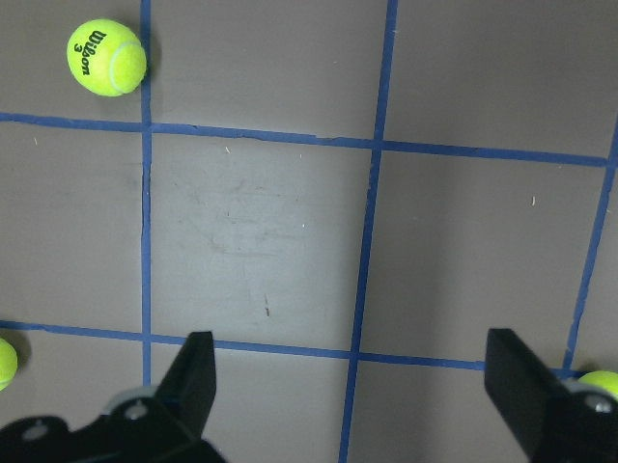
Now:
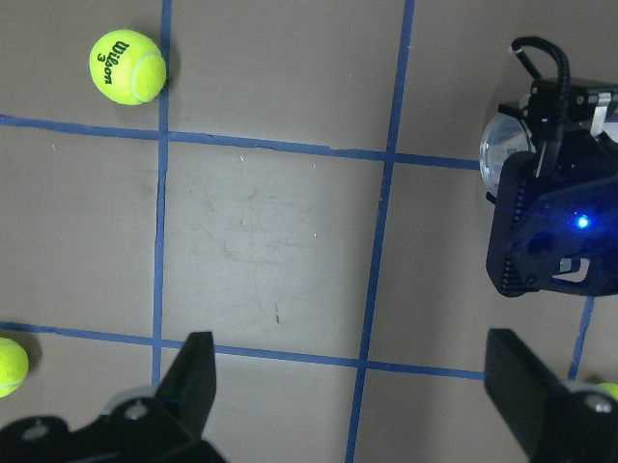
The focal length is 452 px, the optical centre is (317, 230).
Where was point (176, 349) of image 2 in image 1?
[168, 345]
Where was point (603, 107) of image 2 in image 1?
moved
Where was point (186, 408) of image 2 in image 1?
on the gripper
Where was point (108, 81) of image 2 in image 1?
[86, 72]
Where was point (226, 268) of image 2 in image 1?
[214, 261]
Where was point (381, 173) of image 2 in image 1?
[369, 161]
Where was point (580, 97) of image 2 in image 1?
moved
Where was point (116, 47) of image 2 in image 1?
[93, 37]
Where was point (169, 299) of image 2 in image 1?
[157, 294]
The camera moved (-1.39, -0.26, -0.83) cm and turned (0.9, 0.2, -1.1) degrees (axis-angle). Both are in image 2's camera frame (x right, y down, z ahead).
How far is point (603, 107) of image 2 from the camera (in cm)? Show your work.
Match in image 1: it moved, so can't triangulate
Depth by eye ≈ 29.4 cm
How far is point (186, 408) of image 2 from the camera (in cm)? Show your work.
Match in image 1: it moves with the camera, so can't triangulate
Depth by eye ≈ 11.5 cm
